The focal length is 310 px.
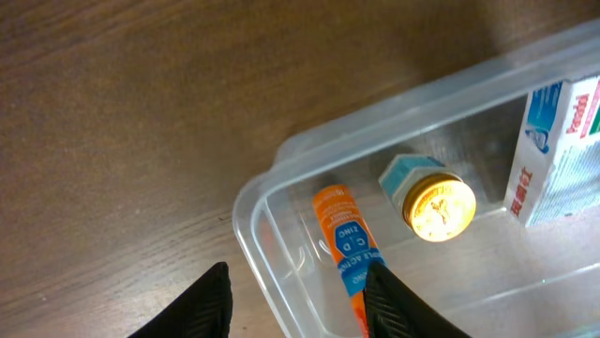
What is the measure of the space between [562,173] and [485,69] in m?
0.08

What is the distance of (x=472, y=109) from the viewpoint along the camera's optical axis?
114 millimetres

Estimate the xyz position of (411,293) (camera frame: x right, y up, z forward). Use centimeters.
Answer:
(2.7, -3.1, 7.5)

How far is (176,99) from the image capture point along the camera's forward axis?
8.05 inches

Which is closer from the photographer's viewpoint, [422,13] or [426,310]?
[426,310]

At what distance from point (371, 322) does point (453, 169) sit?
0.17 metres

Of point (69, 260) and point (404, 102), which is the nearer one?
point (404, 102)

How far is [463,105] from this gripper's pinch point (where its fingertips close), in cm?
8.8

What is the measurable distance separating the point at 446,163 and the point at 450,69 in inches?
2.59

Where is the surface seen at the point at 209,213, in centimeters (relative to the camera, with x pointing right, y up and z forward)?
(-7.0, -3.3, 23.1)

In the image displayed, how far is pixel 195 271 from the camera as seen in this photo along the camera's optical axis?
24.5cm

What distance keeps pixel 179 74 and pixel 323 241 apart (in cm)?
15.9

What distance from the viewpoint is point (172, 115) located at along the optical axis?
0.21m

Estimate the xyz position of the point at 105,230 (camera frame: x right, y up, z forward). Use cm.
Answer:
(-15.1, -4.7, 23.3)

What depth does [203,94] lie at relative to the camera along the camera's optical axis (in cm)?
20.4

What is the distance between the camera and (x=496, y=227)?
24.1cm

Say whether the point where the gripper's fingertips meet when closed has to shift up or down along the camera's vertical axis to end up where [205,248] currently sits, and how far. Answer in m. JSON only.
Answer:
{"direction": "down", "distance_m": 0.028}

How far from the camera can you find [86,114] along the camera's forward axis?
20.7 cm

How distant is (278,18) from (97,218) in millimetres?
198

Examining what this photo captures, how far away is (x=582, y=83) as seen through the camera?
0.14m

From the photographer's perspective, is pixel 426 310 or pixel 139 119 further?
pixel 139 119

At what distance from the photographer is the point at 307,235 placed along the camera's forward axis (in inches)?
9.35

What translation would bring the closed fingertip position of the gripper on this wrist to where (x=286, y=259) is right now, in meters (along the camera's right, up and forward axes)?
(-0.011, -0.038, 0.149)

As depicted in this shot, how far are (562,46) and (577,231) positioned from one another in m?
0.15

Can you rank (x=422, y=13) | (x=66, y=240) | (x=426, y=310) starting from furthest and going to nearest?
(x=66, y=240)
(x=422, y=13)
(x=426, y=310)

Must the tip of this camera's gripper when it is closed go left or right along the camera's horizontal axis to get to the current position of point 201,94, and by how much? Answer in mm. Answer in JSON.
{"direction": "left", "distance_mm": 66}

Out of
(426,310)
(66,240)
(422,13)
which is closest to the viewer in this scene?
(426,310)
